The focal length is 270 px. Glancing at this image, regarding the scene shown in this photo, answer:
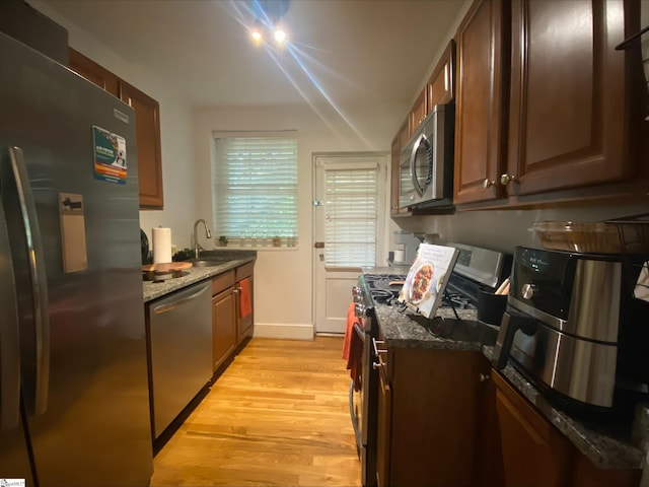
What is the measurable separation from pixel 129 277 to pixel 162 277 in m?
0.57

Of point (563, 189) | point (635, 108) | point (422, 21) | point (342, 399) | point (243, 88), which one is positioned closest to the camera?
point (635, 108)

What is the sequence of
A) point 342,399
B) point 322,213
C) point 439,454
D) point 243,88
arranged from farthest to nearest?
point 322,213
point 243,88
point 342,399
point 439,454

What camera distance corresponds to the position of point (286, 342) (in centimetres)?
308

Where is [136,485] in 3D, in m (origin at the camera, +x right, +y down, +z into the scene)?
(-0.89, 1.14, 1.26)

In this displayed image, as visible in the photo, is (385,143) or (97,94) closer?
(97,94)

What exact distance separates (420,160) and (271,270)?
2164 millimetres

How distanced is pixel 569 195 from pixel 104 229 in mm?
1545

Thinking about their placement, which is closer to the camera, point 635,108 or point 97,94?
point 635,108

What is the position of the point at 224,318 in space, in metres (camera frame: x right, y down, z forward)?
(-0.89, 0.67, 2.39)

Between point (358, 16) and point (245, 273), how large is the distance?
2.39m

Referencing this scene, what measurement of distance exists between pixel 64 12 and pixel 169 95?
3.22 ft

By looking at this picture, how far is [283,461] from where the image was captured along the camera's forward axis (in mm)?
1527

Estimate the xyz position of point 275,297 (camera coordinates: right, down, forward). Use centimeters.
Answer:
(-59, 65, 318)

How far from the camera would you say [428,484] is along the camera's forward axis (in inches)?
40.5

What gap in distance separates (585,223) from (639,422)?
418 mm

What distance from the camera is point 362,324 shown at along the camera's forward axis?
56.5 inches

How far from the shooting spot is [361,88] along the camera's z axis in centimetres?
260

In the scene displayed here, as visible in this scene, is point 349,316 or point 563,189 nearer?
point 563,189

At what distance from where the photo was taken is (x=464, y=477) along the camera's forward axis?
1.01 m

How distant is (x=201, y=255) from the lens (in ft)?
10.0

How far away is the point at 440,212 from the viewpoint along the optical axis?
7.16 ft

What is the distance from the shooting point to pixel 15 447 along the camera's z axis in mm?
789
